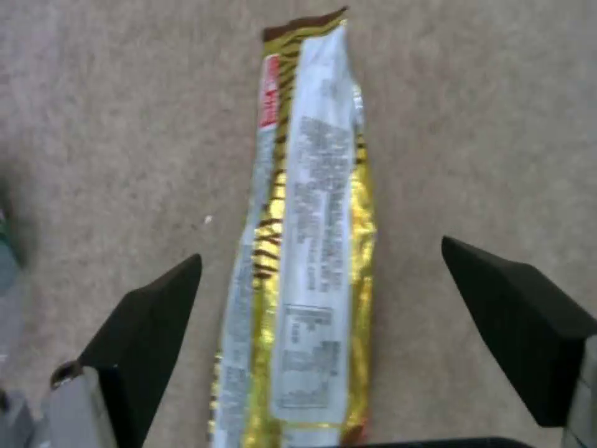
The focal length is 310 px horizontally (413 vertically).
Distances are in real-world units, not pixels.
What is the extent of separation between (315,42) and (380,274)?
0.288 ft

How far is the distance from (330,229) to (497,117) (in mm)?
98

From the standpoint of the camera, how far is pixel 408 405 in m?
0.135

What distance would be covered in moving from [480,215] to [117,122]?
0.634ft

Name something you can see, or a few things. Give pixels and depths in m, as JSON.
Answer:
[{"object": "wrapper", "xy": [305, 249], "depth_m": 0.132}]

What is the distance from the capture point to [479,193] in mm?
148

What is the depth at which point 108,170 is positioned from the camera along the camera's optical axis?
0.540 ft

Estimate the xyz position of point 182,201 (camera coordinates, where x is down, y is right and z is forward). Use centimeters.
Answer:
(-0.7, -6.0, 15.8)

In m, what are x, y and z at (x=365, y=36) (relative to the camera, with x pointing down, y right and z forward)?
(-0.075, 0.037, 0.166)

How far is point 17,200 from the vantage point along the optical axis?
0.548 ft

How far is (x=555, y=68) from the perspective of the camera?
0.156 meters

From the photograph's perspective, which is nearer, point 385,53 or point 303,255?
point 303,255

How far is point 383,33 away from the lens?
16.5 centimetres

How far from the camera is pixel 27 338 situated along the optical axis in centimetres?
15.3

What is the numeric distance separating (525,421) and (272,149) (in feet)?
0.474

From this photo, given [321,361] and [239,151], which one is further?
[239,151]

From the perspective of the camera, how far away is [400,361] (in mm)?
139
